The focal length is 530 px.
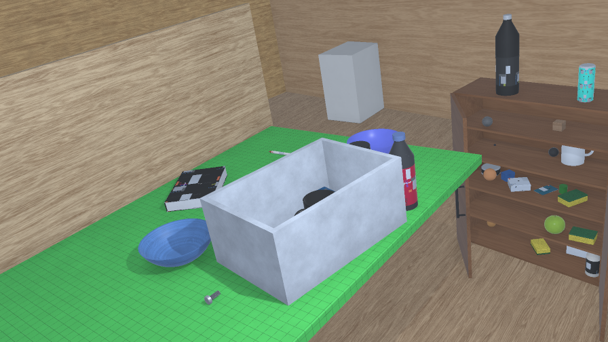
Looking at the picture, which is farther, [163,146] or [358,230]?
[163,146]

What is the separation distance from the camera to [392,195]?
1215 mm

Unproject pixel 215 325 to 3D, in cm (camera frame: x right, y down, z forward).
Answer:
(-17.3, 30.2, 104.4)

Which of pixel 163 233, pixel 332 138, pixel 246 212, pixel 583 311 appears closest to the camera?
pixel 246 212

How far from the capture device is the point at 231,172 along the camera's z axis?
1.71m

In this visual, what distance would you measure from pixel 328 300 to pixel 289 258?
4.66 inches

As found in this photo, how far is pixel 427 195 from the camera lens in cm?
137.2

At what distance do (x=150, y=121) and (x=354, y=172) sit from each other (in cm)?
68.7

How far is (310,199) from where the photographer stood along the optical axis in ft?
4.15

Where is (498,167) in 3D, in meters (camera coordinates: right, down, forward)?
(0.897, -0.014, 2.462)

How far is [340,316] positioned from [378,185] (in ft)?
3.92

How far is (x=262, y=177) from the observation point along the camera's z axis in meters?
1.27

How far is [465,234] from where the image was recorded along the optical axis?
2273 mm

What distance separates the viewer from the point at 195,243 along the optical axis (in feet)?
4.36

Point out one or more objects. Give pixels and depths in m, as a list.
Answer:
- bowl (176, 243): 1.340 m
- book (195, 188): 1.569 m

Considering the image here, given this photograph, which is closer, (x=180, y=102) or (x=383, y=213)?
(x=383, y=213)

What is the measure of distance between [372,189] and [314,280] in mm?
233

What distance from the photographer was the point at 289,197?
1.34 meters
